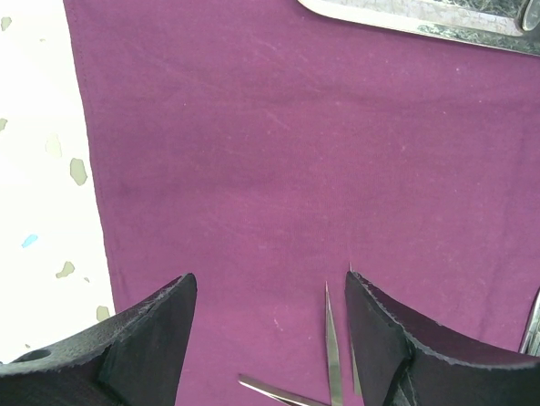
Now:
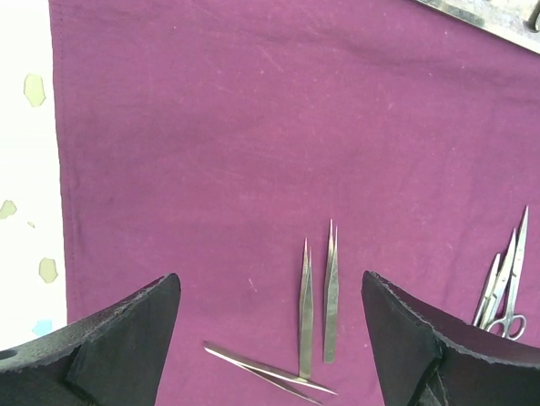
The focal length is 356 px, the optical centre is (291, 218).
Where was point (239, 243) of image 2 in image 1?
[263, 288]
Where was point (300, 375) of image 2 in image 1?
[333, 405]
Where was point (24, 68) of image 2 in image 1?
[68, 155]
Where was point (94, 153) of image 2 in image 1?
[129, 219]
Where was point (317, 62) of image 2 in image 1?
[322, 116]
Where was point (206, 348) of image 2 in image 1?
[240, 382]
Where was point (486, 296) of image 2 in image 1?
[531, 331]
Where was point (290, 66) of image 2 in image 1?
[296, 123]
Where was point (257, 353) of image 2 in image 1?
[288, 385]
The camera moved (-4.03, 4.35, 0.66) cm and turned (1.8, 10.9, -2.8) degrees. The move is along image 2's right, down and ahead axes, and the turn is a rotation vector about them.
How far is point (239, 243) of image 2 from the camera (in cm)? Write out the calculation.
Match in image 1: (263, 288)
Lens distortion: small
With the camera's turn undone = (263, 288) rotated by (-1.8, -10.9, 2.8) degrees = (189, 299)
Disparity in y = 299 − 243 = 56 px
Pixels from centre = 299 − 218 = 81 px
Depth = (focal length × move down − pixels from centre × move ahead) / disparity = (356 × 4.35 − 81 × 0.66) / 56 = (1548.6 − 53.46) / 56 = 1495.14 / 56 = 26.7 cm
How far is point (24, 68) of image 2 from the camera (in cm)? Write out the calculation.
Match in image 1: (68, 155)
Lens distortion: small
With the camera's turn undone = (68, 155) rotated by (-1.8, -10.9, 2.8) degrees = (-35, 143)
Disparity in y = 143 − 68 = 75 px
Pixels from centre = 143 − 218 = -75 px
Depth = (focal length × move down − pixels from centre × move ahead) / disparity = (356 × 4.35 − (-75) × 0.66) / 75 = (1548.6 − (-49.5)) / 75 = 1598.1 / 75 = 21.3 cm
